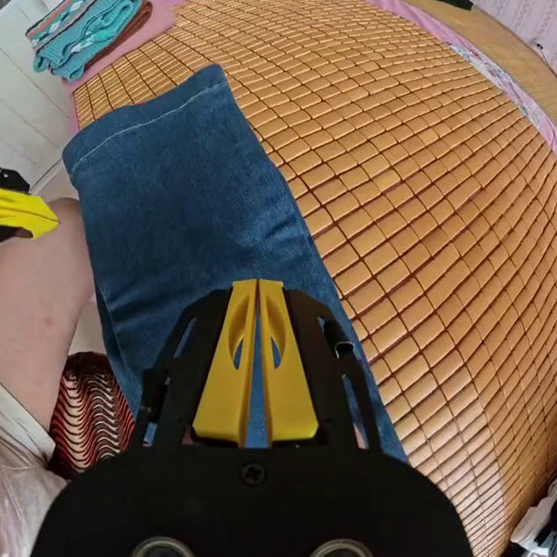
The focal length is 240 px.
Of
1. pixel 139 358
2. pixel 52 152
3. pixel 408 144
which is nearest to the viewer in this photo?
pixel 139 358

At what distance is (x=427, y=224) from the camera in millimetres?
249

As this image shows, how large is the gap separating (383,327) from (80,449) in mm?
467

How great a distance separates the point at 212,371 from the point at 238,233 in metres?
0.164

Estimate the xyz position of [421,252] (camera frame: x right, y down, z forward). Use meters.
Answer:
(0.155, -0.028, 0.242)

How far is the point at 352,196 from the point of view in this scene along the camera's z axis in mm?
256

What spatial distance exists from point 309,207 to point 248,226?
75mm

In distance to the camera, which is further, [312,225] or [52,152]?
[52,152]

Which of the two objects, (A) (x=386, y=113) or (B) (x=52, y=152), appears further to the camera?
(B) (x=52, y=152)

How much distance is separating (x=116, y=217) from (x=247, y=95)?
0.804 feet

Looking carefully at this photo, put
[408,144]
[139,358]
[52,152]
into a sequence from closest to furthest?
[139,358], [408,144], [52,152]

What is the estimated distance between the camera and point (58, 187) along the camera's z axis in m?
0.917

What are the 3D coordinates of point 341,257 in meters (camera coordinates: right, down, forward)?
(0.063, -0.021, 0.243)

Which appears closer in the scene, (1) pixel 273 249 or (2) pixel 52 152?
(1) pixel 273 249

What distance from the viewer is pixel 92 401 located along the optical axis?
290mm

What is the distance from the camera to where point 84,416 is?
27.4cm

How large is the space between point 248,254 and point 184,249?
62 millimetres

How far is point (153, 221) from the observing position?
8.73 inches

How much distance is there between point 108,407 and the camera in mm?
297

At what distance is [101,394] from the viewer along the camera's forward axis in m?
0.300

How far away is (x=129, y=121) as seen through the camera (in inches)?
9.40

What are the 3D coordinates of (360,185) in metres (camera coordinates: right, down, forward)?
(0.094, -0.104, 0.260)

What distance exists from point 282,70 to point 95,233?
35.9cm
